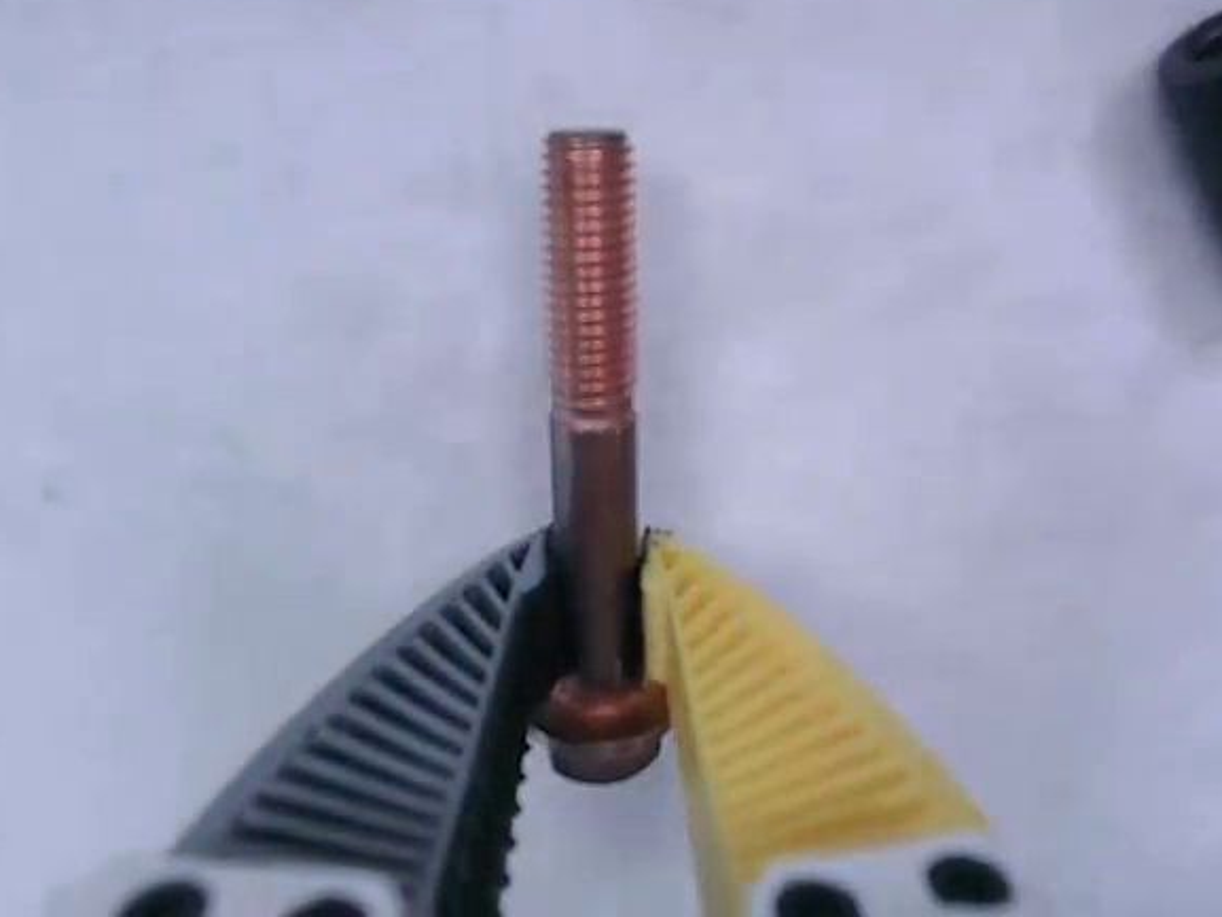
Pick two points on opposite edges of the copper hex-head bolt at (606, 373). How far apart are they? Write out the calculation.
True size ≈ 8.0 cm
Edge pixels: (602, 780), (609, 132)
Size in pixels = √((609 - 602)² + (780 - 132)²) = 648 px
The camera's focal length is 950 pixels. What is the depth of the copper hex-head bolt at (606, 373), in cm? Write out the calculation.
Distance from the camera = focal length · true size / size in pixels = 950 · 8.0 / 648 = 11.7 cm
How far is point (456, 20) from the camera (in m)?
0.107
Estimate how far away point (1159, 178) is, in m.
0.117
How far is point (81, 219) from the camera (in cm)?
11.5
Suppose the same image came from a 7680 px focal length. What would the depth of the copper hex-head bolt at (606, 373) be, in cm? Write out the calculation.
Distance from the camera = focal length · true size / size in pixels = 7680 · 8.0 / 648 = 94.8 cm
